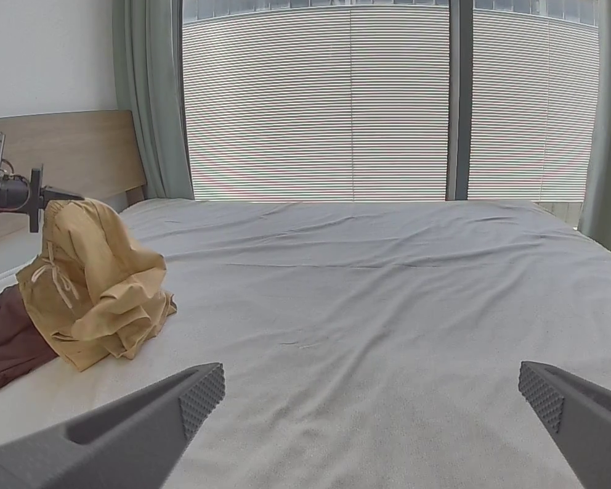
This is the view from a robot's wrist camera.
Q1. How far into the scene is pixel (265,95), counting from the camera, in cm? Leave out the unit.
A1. 149

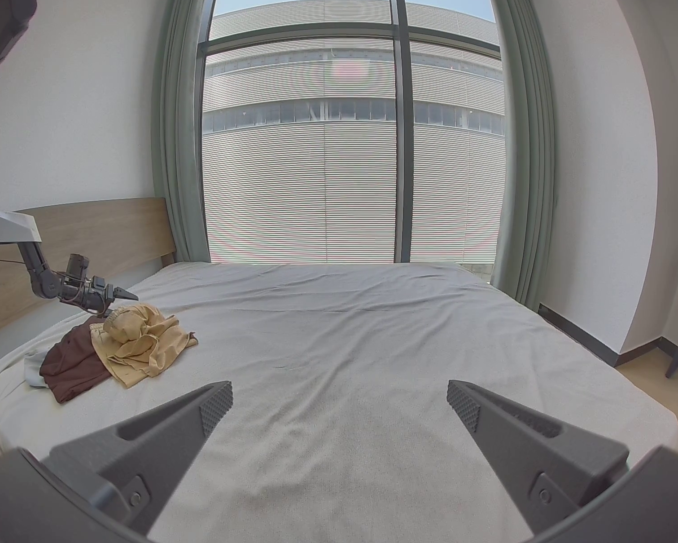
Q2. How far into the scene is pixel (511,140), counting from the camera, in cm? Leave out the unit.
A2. 118

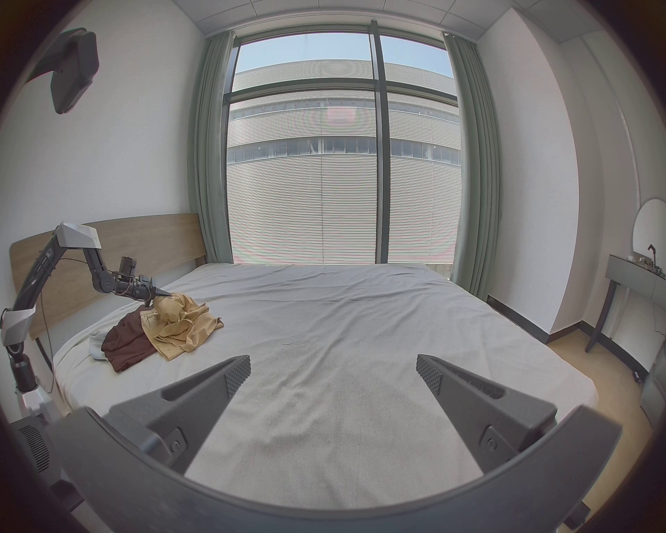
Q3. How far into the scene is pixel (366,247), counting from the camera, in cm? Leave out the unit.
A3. 162

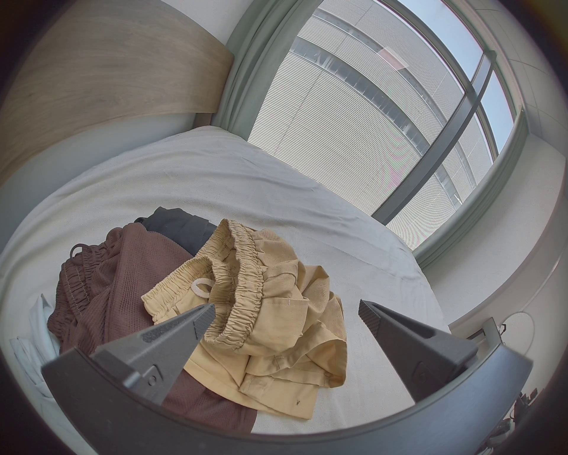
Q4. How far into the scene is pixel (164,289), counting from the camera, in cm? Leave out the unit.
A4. 13

